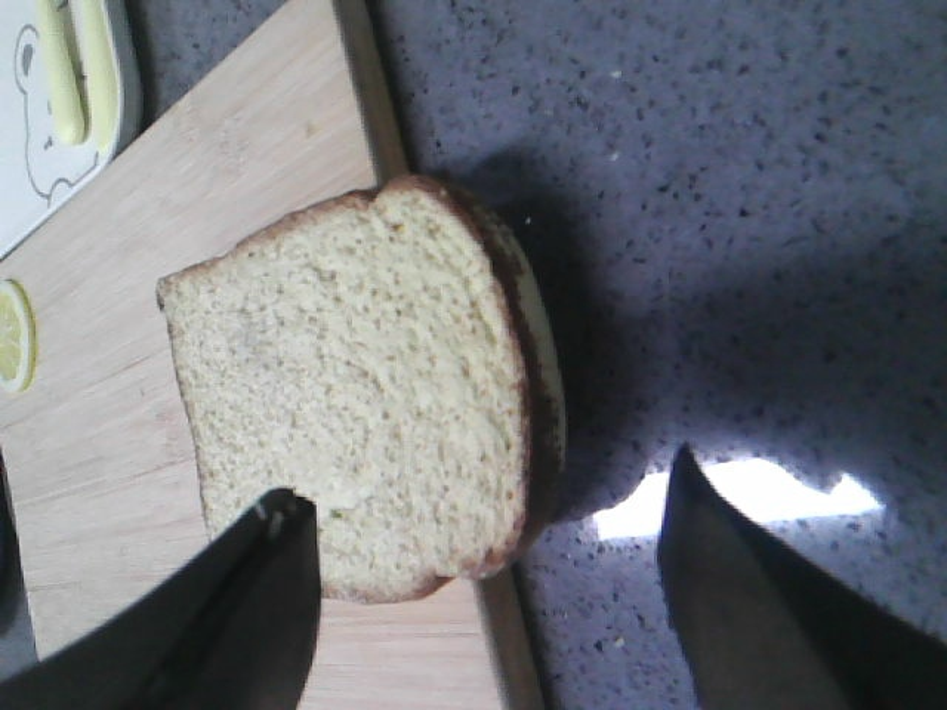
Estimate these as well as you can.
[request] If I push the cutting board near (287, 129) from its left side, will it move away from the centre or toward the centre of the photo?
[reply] toward the centre
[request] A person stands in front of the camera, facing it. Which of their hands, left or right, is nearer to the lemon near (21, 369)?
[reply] right
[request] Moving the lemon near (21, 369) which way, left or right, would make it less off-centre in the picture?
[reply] right
